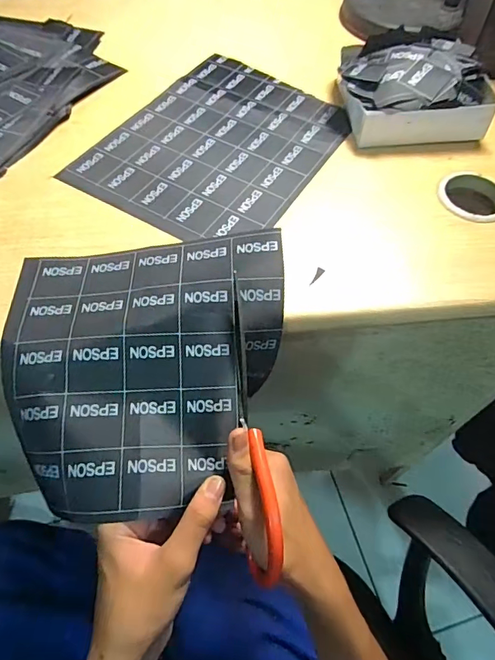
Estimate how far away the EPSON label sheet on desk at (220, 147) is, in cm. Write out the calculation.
Opposite edges: (56, 177), (349, 129)
Actual size ~ 30.4 cm
Apparent size = sqrt((349 - 56)**2 + (177 - 129)**2) = 297 px
Focal length ~ 450 px
Depth = focal length * actual size / apparent size = 450 * 30.4 / 297 = 46.1 cm
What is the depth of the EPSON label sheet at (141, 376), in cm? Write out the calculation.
Opposite edges: (137, 249), (137, 519)
Actual size ~ 19.9 cm
Apparent size = 519 - 249 = 270 px
Depth = focal length * actual size / apparent size = 450 * 19.9 / 270 = 33.2 cm
